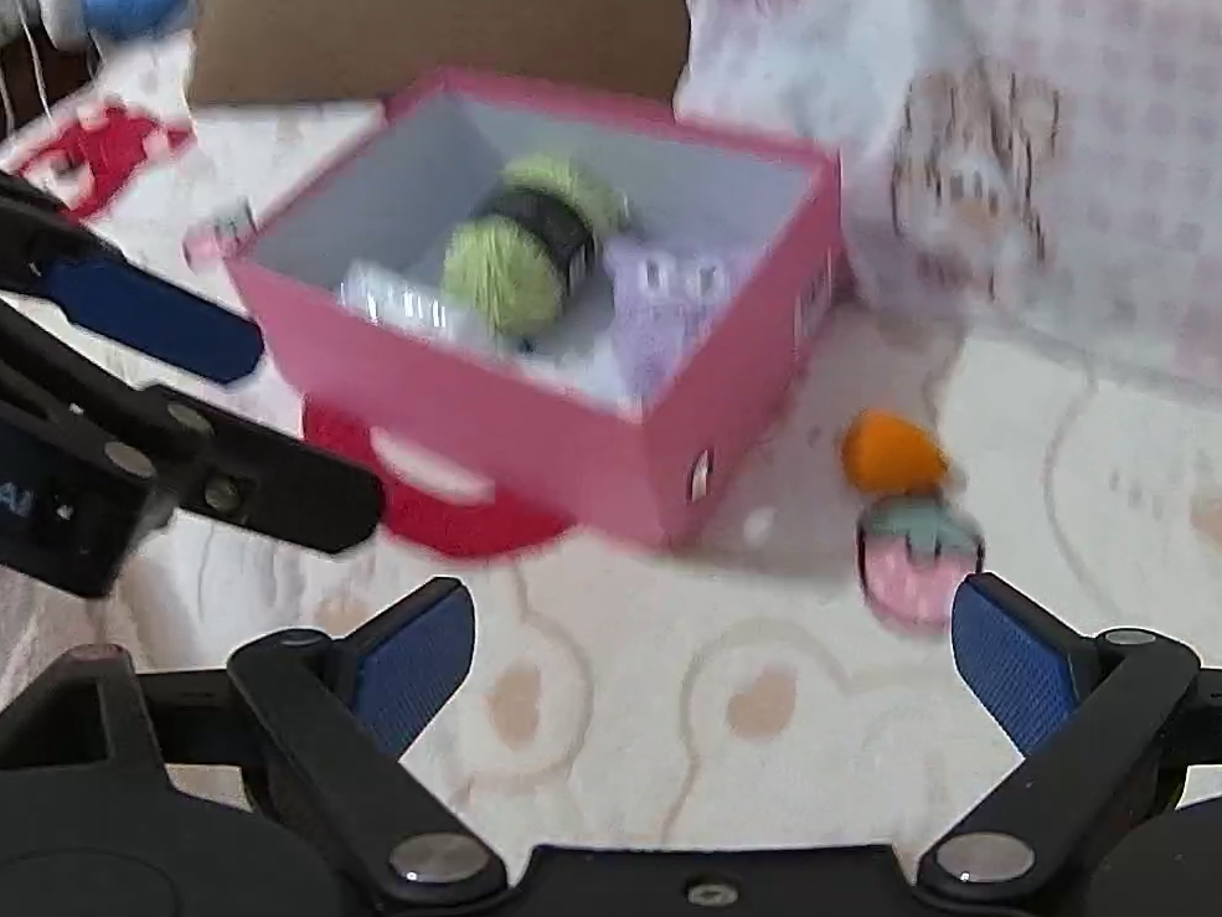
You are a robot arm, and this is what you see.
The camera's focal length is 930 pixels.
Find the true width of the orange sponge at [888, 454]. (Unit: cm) around 4.9 cm
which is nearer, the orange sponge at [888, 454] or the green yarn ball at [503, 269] the orange sponge
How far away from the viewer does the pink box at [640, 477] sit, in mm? around 389 mm
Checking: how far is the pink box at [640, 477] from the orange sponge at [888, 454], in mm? around 124 mm
